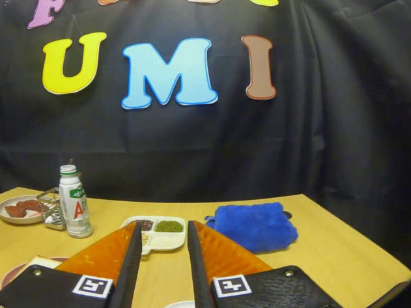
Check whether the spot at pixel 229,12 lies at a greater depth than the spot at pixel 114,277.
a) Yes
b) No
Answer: a
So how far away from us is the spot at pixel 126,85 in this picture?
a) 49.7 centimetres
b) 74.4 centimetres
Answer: b
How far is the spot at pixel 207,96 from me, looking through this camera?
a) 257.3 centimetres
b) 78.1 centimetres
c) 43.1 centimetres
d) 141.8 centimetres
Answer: b
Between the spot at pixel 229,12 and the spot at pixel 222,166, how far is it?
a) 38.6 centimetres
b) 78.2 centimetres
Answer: b
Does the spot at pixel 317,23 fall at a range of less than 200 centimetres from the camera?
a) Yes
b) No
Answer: a
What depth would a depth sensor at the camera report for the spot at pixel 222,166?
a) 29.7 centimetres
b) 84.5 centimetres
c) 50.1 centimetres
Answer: b
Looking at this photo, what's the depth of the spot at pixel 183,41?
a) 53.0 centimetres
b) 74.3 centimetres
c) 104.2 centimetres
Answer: b
